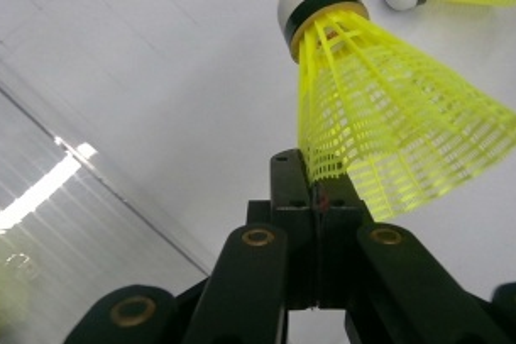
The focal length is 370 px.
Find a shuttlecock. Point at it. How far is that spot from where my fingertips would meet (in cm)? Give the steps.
Where the fingertips would meet: pixel (299, 187), depth ≈ 10.8 cm
Shuttlecock: pixel (400, 127), depth ≈ 9.5 cm
Forward = object depth − fingertip depth = 9.5 − 10.8 = -1.3 cm
Right of the fingertips ≈ 2.6 cm
Down from the fingertips ≈ -1.5 cm
Distance = √(forward² + right² + down²) = √((-1.3)² + 2.6² + (-1.5)²) = 3.3 cm
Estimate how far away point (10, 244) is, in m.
0.207
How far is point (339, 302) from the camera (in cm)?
9.0
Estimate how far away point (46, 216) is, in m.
0.211
